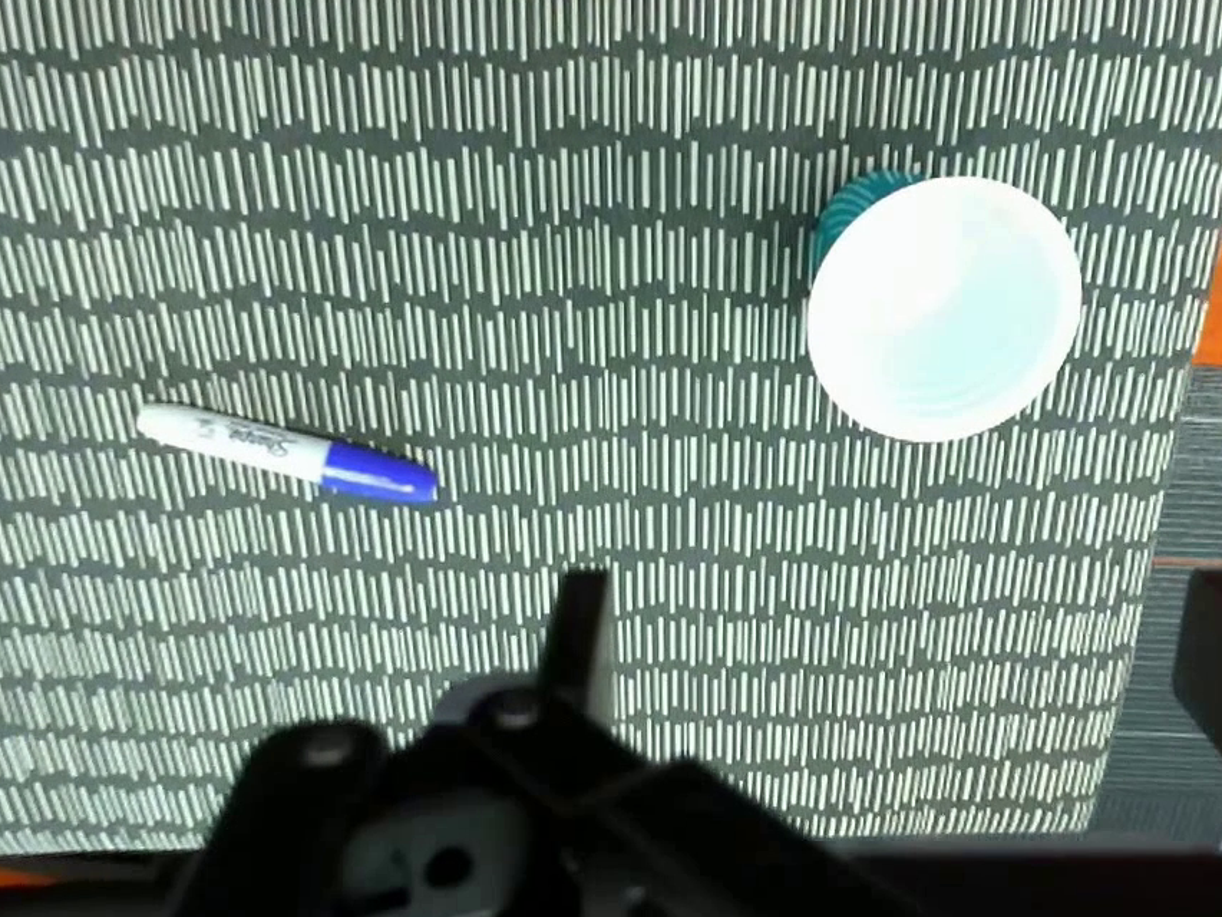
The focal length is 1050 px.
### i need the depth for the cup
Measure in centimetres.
about 37.9 centimetres

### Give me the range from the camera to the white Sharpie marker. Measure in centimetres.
about 49.8 centimetres

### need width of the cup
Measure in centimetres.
about 10.1 centimetres

